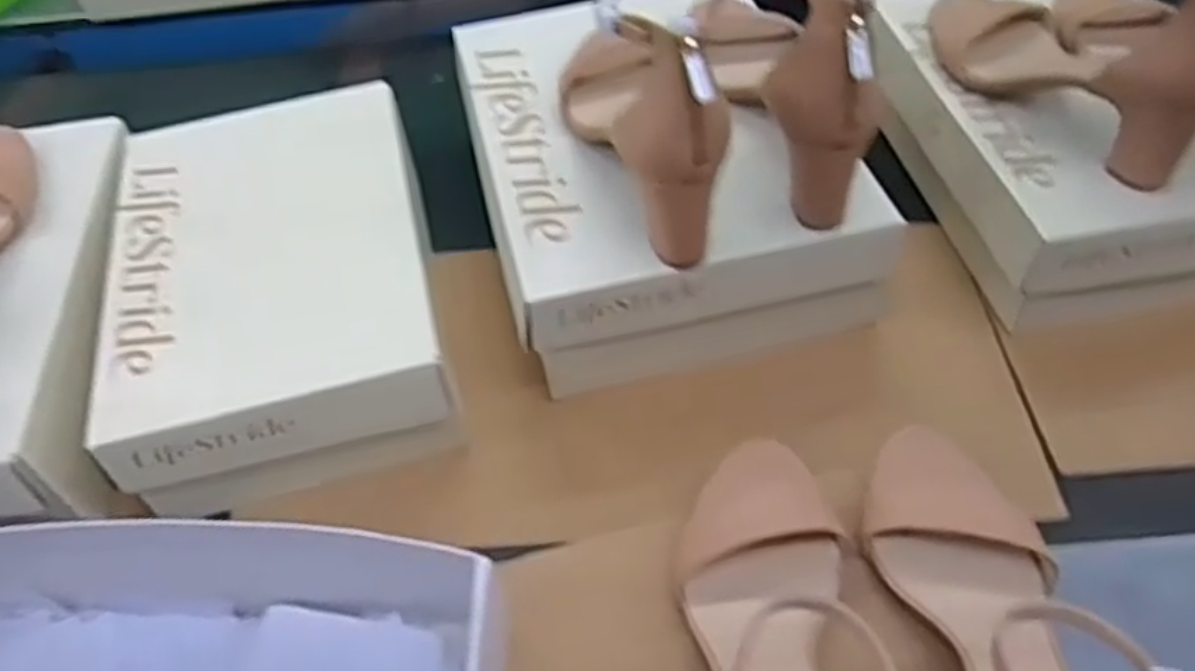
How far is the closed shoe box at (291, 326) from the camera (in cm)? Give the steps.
Edge pixels: (266, 105), (266, 497)
True span: about 28.1 cm
Span in the image = 497 - 105 = 392 px
Focal length: about 930 px
Distance = focal length * true span / span in the image = 930 * 28.1 / 392 = 66.7 cm
